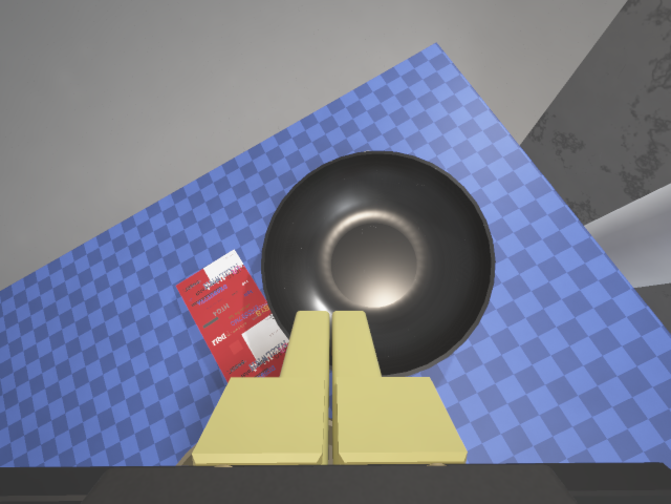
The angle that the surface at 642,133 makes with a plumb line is 0°.
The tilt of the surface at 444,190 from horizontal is 54°.
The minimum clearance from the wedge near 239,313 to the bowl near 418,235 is 3.1 cm.
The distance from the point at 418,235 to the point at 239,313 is 18.2 cm.
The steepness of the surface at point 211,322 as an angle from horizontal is 11°.
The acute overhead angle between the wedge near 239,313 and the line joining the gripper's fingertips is 55°.
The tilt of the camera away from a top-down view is 16°.
